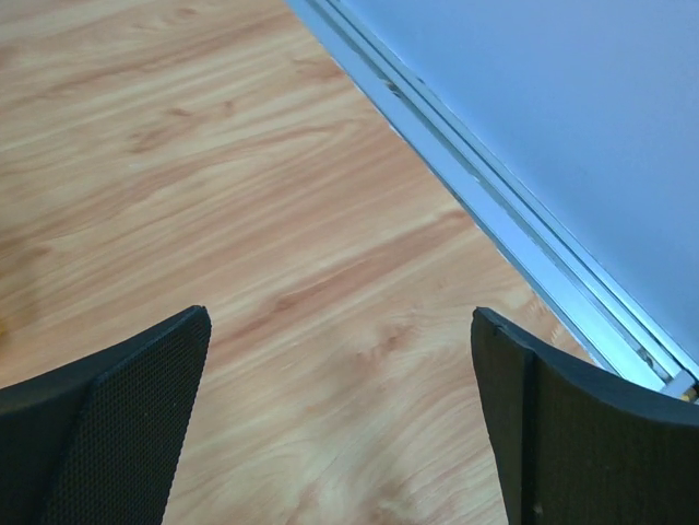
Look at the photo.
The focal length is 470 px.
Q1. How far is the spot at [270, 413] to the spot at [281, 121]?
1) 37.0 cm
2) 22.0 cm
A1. 2) 22.0 cm

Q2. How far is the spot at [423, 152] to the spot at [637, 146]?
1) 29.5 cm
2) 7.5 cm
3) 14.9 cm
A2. 3) 14.9 cm

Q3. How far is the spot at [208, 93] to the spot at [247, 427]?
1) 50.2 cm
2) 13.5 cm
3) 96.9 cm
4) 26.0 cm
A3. 4) 26.0 cm

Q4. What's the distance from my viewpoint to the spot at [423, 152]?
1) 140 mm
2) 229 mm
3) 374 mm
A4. 3) 374 mm

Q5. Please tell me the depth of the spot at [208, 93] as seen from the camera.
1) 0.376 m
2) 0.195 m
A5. 1) 0.376 m

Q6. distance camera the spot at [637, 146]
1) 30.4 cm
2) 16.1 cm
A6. 1) 30.4 cm

